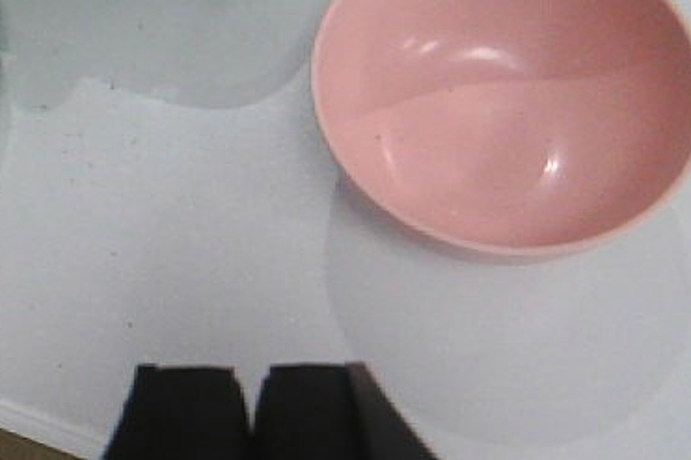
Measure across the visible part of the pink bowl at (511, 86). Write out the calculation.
True span ≈ 13.2 cm
Edge pixels: (334, 2), (683, 176)
Span in pixels = √((683 − 334)² + (176 − 2)²) = 390 px
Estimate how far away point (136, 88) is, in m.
0.393
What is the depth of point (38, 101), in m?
0.393
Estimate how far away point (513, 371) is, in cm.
33.4
